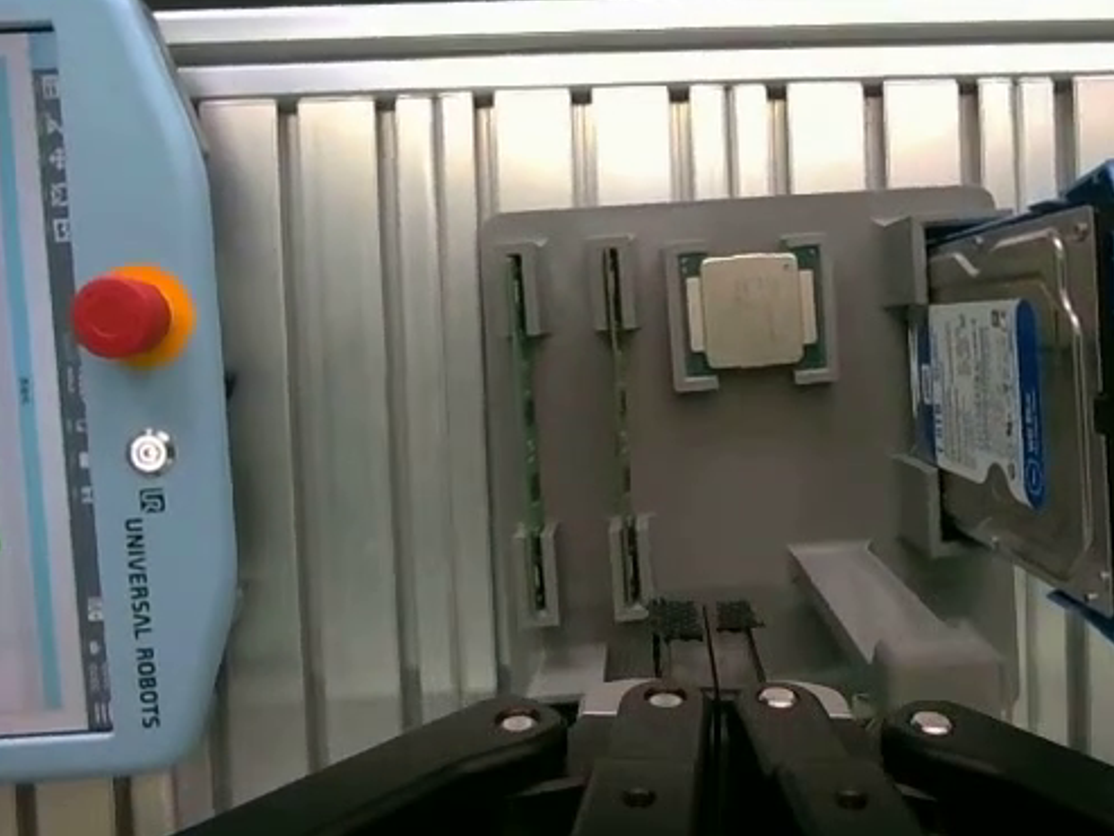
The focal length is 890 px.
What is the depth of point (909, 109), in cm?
36.7
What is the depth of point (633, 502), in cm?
35.8
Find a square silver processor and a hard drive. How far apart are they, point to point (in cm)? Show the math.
Square silver processor: at (744, 303), depth ≈ 34.4 cm
Hard drive: at (1051, 382), depth ≈ 23.4 cm
Difference in the image plane ≈ 7.6 cm
Depth difference = 34.4 - 23.4 = 11.0 cm
Total distance = √(difference in the image plane² + depth difference²) = √(7.6² + 11.0²) = 13.4 cm
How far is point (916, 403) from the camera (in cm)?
34.7
